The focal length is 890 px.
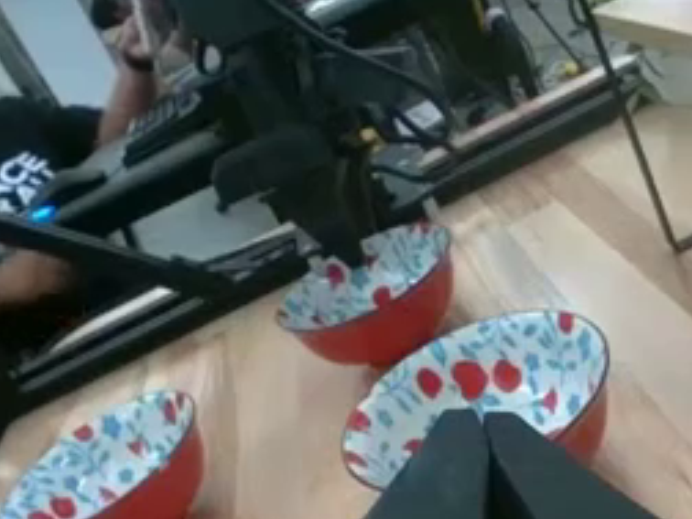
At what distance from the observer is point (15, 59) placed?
460.7 centimetres

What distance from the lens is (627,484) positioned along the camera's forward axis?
35.9 centimetres

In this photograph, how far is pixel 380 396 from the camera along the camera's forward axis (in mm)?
411

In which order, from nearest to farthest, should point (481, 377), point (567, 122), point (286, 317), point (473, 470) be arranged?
point (473, 470), point (481, 377), point (286, 317), point (567, 122)

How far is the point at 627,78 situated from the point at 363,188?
11.79 inches

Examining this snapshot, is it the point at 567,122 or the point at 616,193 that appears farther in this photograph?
the point at 567,122

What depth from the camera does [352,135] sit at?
58.9cm

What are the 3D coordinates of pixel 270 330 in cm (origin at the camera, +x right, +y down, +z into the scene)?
(-5.7, 5.6, 69.2)

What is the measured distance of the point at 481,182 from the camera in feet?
2.503

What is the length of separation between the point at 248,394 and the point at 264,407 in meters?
0.032

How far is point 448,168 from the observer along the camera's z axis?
778 millimetres

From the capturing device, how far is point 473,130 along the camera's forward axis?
0.852 meters

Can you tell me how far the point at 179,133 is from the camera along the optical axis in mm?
1290

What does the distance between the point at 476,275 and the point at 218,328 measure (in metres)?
0.249

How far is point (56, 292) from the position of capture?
86.0cm

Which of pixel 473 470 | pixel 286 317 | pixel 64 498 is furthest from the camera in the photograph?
pixel 286 317

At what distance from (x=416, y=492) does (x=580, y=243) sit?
1.701 feet

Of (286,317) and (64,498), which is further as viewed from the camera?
(286,317)

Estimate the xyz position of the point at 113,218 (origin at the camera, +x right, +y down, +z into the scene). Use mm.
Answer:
(-316, -55, 1241)

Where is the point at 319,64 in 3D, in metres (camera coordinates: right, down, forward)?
(-0.015, -0.119, 0.552)

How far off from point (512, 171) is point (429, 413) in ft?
1.256

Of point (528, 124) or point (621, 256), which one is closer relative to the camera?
point (621, 256)

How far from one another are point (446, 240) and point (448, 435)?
46.2 centimetres
